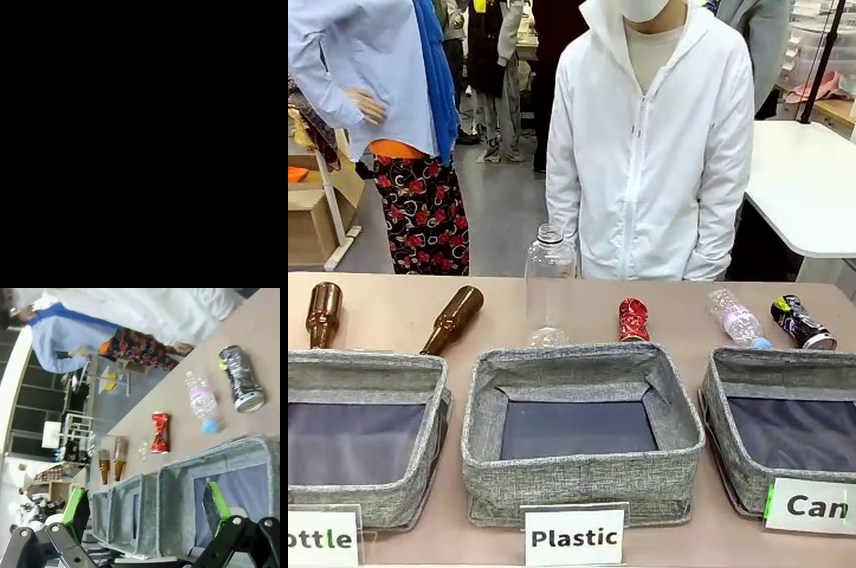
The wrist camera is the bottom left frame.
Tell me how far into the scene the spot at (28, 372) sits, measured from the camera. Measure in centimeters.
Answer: 548.5 centimeters
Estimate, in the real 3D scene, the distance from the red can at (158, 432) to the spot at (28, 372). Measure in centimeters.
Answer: 609.5 centimeters
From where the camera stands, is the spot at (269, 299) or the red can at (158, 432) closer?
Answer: the spot at (269, 299)
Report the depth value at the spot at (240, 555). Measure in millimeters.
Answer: 308 millimeters
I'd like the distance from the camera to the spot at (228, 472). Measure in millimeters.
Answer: 389 millimeters
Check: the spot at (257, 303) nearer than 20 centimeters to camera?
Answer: no
